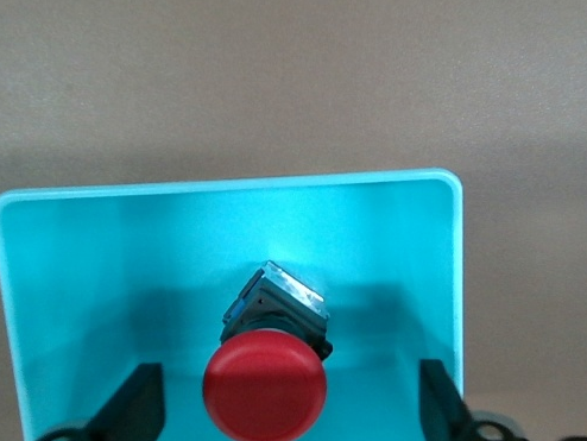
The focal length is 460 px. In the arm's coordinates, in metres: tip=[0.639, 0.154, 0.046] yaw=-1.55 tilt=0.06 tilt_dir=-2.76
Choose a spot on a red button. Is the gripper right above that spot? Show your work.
Red button: at (264, 384)
Where the gripper would land: (293, 374)
Offset right in the image ≈ -0.007 m
Offset up in the image ≈ 0.010 m (measured parallel to the ground, though from here the point appears below the landing spot)
Image right, in the arm's axes = (cos(yaw), sin(yaw)) = (cos(-1.55), sin(-1.55)) = (0.021, -1.000)
Image up, in the arm's axes = (-sin(yaw), cos(yaw)) = (1.000, 0.021)
Move = offset right * image right + offset up * image up = -0.007 * (0.021, -1.000) + 0.010 * (1.000, 0.021) = (0.010, 0.007) m
Goal = tip + move = (0.639, 0.154) + (0.010, 0.007) = (0.649, 0.161) m
Distance to move = sqrt(0.010^2 + 0.007^2) = 0.012 m
Lined up (within 0.02 m)? 0.012 < 0.02, so yes
